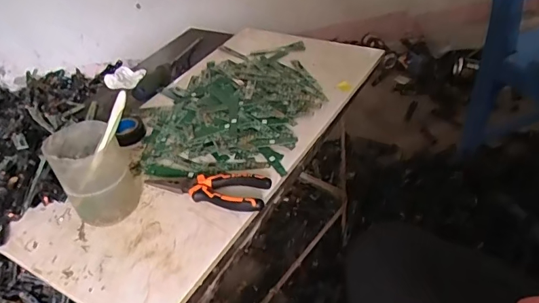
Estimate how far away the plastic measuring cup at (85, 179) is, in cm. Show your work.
Edges: (69, 125), (123, 219)
Real span across the view ≈ 12.8 cm
Apparent span = sqrt((123 - 69)^2 + (219 - 125)^2) = 108 px
Focal length ≈ 450 px
Depth = focal length * real span / apparent span = 450 * 12.8 / 108 = 53.3 cm
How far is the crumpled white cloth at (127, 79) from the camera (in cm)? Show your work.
Edges: (104, 76), (143, 76)
Real span across the view ≈ 7.3 cm
Apparent span = 143 - 104 = 39 px
Depth = focal length * real span / apparent span = 450 * 7.3 / 39 = 84.2 cm
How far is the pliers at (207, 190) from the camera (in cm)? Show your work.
Edges: (145, 181), (271, 185)
Real span across the view ≈ 15.9 cm
Apparent span = sqrt((271 - 145)^2 + (185 - 181)^2) = 126 px
Depth = focal length * real span / apparent span = 450 * 15.9 / 126 = 56.8 cm
